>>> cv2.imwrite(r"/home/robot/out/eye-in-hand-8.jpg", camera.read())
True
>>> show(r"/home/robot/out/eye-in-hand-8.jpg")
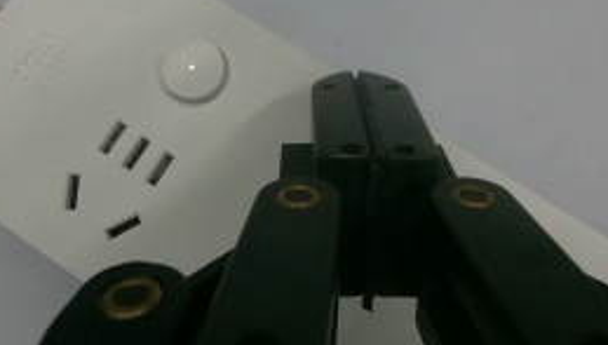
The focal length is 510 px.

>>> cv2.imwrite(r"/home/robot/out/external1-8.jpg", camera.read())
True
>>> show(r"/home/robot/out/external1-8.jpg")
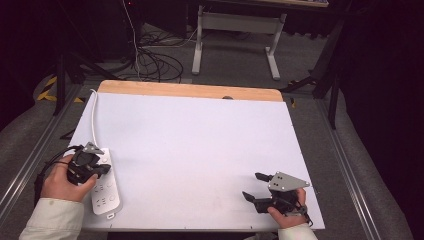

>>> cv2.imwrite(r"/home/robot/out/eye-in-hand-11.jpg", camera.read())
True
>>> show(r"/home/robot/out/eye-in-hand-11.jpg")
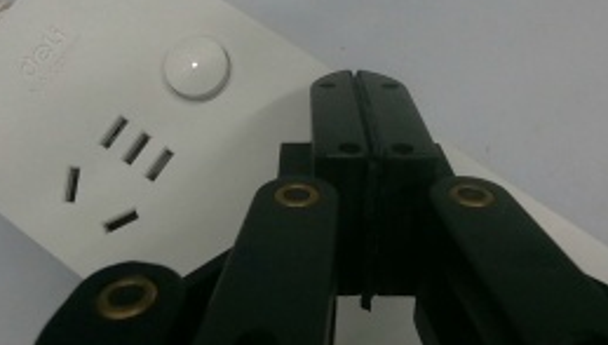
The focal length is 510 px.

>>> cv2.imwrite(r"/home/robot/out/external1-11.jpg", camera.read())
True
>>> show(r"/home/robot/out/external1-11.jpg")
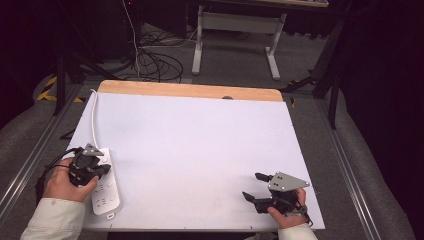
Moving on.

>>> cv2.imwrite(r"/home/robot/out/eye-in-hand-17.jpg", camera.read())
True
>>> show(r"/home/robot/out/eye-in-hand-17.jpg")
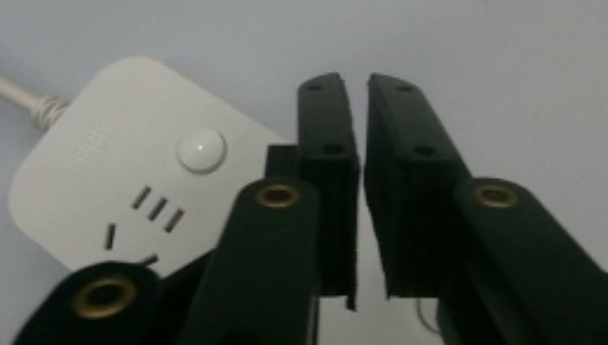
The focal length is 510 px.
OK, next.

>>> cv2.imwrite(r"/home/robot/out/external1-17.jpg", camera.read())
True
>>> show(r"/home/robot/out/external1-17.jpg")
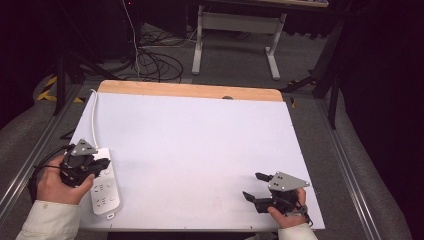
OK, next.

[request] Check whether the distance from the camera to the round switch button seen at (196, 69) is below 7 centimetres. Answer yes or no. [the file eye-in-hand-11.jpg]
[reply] no
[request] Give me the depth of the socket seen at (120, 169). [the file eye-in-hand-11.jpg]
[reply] about 11.2 centimetres
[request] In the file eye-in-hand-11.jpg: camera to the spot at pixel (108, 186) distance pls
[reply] about 11.2 centimetres
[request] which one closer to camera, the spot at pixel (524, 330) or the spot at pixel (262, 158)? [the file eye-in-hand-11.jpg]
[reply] the spot at pixel (524, 330)
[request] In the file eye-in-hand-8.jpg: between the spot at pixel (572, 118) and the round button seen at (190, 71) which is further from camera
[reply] the spot at pixel (572, 118)
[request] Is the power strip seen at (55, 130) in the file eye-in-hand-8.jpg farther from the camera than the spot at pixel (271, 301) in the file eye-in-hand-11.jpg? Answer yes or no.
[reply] yes
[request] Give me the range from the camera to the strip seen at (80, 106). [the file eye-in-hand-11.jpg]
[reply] about 11.5 centimetres
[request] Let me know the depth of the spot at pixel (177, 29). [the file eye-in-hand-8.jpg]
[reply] about 11.6 centimetres
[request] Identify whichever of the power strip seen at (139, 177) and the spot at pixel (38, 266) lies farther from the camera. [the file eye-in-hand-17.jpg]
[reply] the spot at pixel (38, 266)
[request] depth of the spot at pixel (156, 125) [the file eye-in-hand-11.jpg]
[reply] about 11.3 centimetres
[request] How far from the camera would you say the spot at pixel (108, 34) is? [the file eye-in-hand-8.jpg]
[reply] about 11.6 centimetres
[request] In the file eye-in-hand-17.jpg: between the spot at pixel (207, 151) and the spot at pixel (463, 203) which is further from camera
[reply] the spot at pixel (207, 151)
